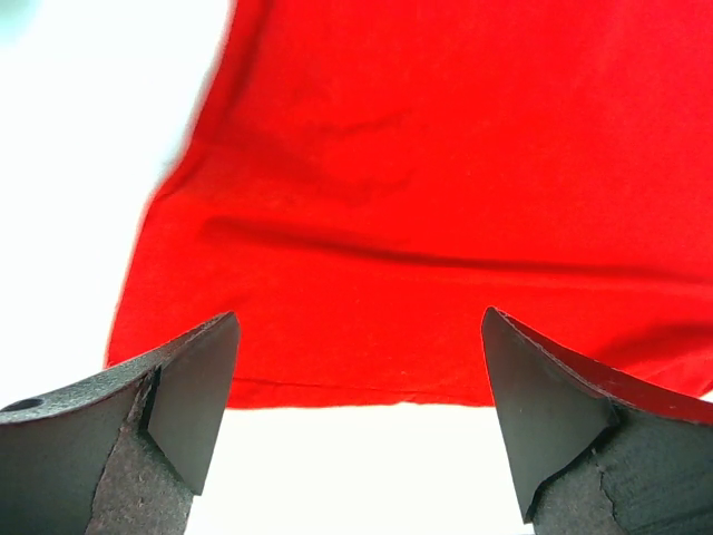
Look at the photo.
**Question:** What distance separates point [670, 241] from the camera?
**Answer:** 14.0 inches.

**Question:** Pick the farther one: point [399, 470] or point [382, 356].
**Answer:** Point [399, 470].

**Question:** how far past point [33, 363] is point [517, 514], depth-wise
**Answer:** 7.7 inches.

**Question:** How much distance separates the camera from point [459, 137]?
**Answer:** 10.1 inches.

